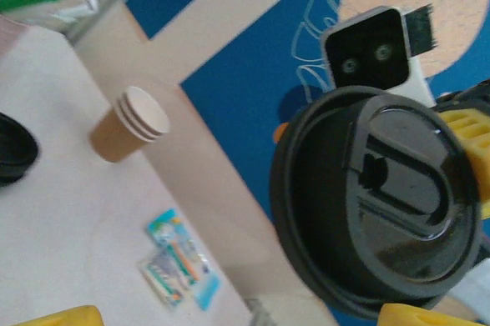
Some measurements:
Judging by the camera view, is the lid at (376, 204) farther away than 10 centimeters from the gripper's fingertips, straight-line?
no
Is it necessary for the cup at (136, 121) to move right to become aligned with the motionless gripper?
yes
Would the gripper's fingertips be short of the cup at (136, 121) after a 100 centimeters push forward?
no
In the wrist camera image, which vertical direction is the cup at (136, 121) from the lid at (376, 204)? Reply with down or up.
up
